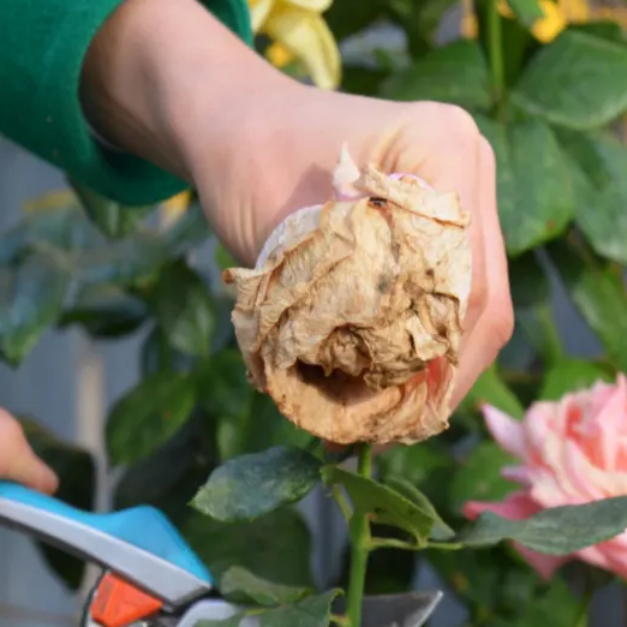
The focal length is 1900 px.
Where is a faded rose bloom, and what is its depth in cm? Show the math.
Position in the image: (359, 309)
Edge pixels: (328, 439), (393, 177)
Apparent size = sqrt((393 - 328)^2 + (439 - 177)^2) = 270 px
Real size ≈ 7.1 cm
Distance from the camera = focal length * real size / apparent size = 1900 * 7.1 / 270 = 50.0 cm
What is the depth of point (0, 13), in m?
0.635
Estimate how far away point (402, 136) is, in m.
0.539
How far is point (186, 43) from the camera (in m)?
0.597
